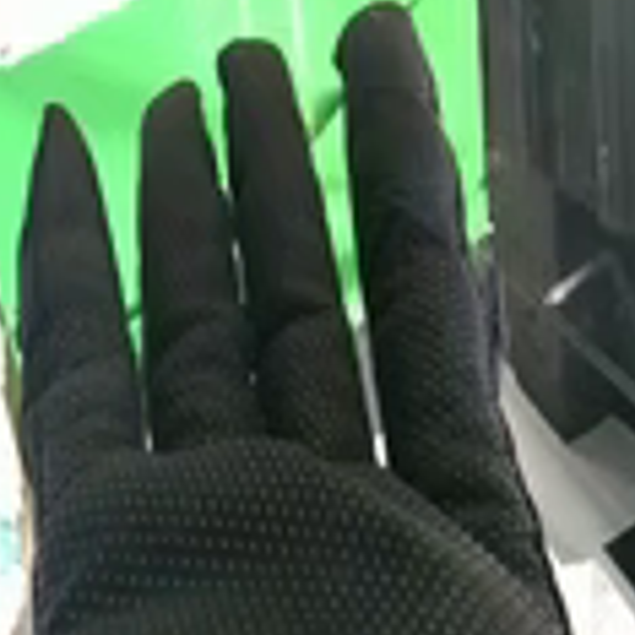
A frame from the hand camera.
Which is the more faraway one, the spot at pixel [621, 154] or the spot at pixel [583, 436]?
the spot at pixel [583, 436]
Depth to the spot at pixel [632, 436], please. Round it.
approx. 334 cm
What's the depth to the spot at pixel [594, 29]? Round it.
approx. 236 cm
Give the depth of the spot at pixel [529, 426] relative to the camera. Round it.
approx. 358 cm
